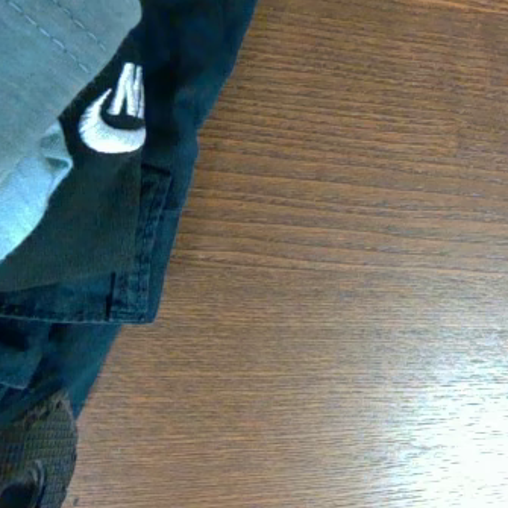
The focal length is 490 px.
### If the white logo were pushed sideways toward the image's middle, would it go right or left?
right

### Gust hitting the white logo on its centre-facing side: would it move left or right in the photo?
left

